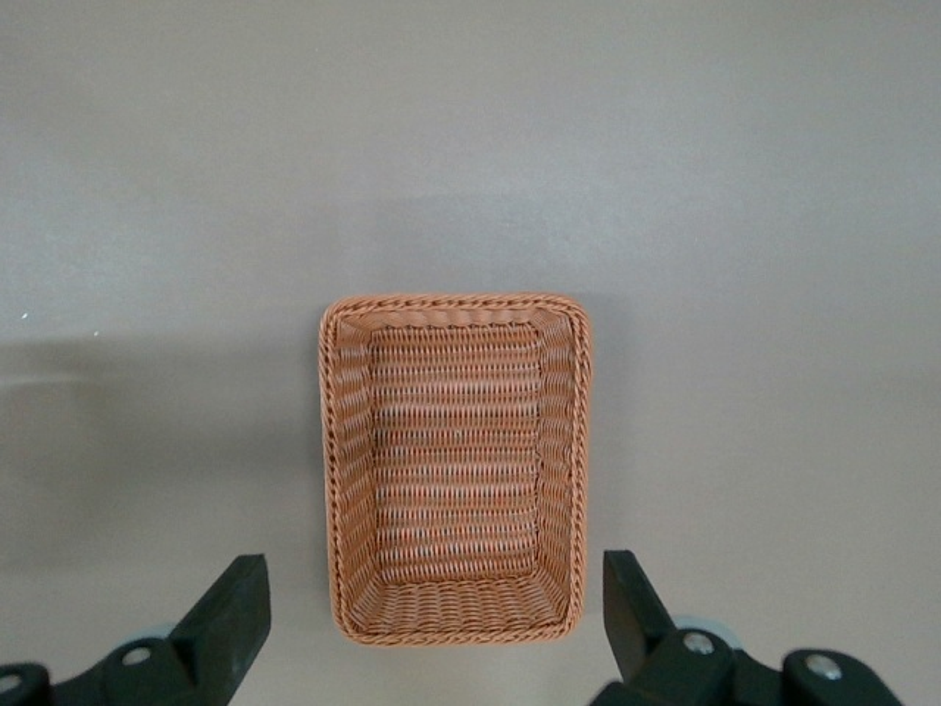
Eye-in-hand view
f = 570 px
How far is the basket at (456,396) beyond where the jaws currently end, along the gripper axis?
[A] 783 millimeters
[B] 398 millimeters
[C] 202 millimeters
Answer: [B] 398 millimeters
pointing line of jaws within 14 millimeters of the basket
[A] No
[B] Yes
Answer: [A] No
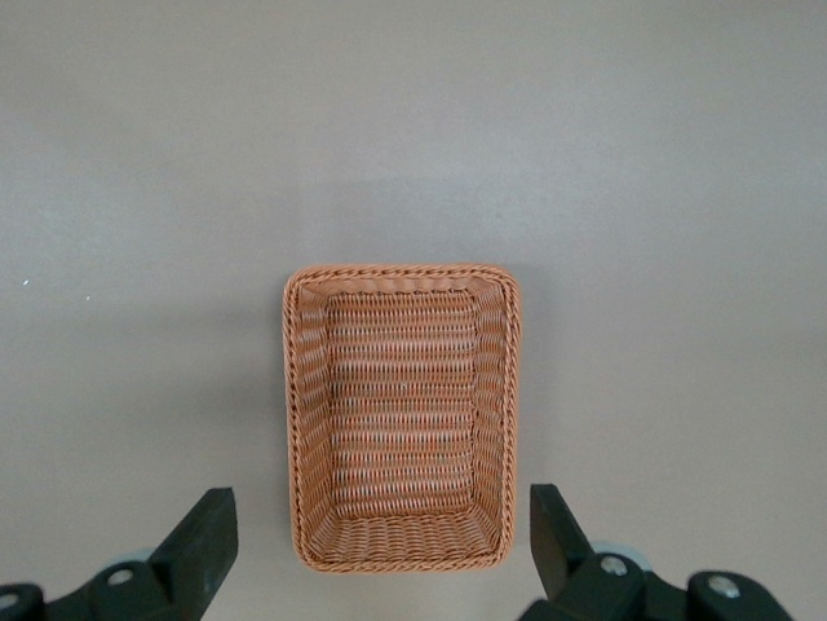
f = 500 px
How far is the basket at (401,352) beyond where the jaws currently end, along the gripper axis?
[A] 400 millimeters
[B] 662 millimeters
Answer: [A] 400 millimeters
pointing line of jaws within 21 millimeters of the basket
[A] No
[B] Yes
Answer: [A] No
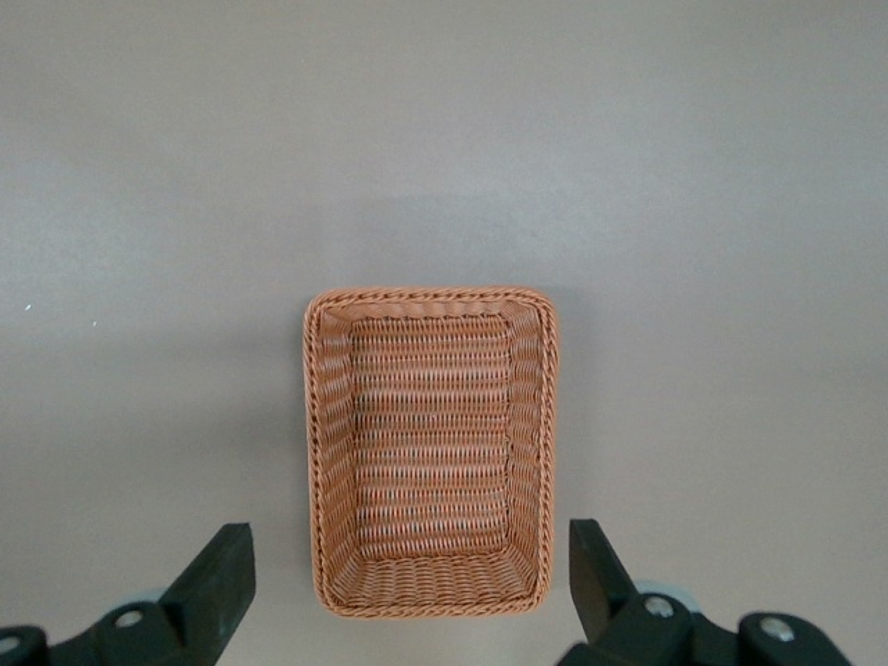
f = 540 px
How far is the basket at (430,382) beyond where the jaws currently end, along the gripper axis?
[A] 633 millimeters
[B] 254 millimeters
[C] 161 millimeters
[D] 401 millimeters
Answer: [D] 401 millimeters
